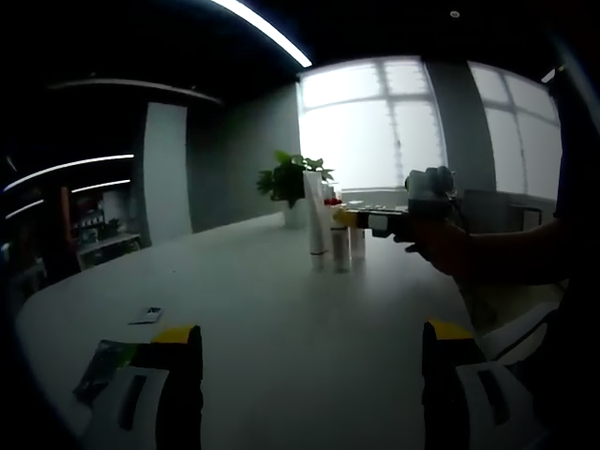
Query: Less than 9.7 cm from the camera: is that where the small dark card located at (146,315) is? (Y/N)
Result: N
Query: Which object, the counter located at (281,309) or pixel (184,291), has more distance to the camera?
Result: Farther: pixel (184,291)
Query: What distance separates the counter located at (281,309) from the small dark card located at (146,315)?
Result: Best guess: 22.7 cm.
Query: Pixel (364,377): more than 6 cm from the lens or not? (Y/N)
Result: Y
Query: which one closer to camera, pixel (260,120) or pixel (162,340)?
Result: Pixel (162,340) is the nearer one.
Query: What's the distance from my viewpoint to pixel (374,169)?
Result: Looks like 209.5 cm.
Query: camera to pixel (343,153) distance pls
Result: Pixel (343,153) sits about 219.7 cm away.
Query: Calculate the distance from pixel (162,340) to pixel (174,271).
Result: Roughly 45.0 cm in a straight line.
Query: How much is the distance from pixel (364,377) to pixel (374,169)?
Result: About 226.2 cm.
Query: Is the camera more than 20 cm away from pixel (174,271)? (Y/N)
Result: Y
